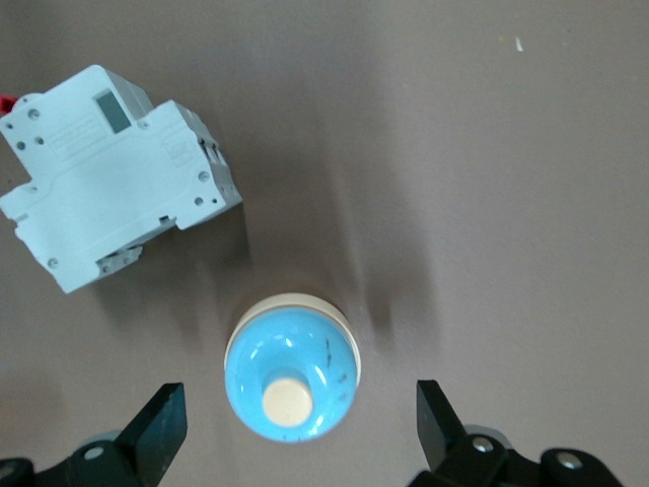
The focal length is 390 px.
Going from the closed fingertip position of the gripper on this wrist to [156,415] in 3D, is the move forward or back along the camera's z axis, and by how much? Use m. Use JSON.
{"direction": "back", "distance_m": 0.040}

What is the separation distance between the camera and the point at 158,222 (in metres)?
0.15

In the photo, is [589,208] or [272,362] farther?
[589,208]

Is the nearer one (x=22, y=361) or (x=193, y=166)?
(x=193, y=166)

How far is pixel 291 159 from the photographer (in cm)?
17.8

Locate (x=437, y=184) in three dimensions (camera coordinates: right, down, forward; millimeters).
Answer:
(51, -28, 182)

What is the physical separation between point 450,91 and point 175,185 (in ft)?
0.41

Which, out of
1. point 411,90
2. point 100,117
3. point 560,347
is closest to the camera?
point 100,117

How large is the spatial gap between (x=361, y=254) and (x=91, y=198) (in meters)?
0.11

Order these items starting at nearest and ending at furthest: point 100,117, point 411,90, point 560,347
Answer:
point 100,117 < point 411,90 < point 560,347

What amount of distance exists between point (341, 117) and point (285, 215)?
0.167 ft

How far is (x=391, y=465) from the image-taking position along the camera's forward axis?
203 millimetres

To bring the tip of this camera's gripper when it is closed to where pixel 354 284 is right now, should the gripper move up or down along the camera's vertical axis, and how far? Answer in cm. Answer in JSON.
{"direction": "up", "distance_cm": 4.1}

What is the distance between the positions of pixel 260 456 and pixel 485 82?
211 millimetres

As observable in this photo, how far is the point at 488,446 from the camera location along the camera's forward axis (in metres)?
0.10

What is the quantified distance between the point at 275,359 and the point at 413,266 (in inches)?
3.05

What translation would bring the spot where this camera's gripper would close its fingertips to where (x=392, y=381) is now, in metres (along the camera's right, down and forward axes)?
(0.044, 0.009, 0.032)

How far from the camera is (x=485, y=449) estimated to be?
0.330 feet

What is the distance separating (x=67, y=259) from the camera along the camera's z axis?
0.484 feet

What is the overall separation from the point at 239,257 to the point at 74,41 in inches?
4.62

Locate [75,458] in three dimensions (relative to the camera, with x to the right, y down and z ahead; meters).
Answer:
(-0.066, 0.056, 0.102)

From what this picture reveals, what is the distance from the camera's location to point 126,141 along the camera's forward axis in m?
0.14

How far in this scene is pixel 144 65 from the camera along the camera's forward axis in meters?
0.17

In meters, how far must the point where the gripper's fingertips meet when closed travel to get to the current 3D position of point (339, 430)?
0.05

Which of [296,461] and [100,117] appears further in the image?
[296,461]

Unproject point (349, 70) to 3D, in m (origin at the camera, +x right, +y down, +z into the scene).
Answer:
(0.010, -0.077, 0.173)

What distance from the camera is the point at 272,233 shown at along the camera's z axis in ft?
0.60
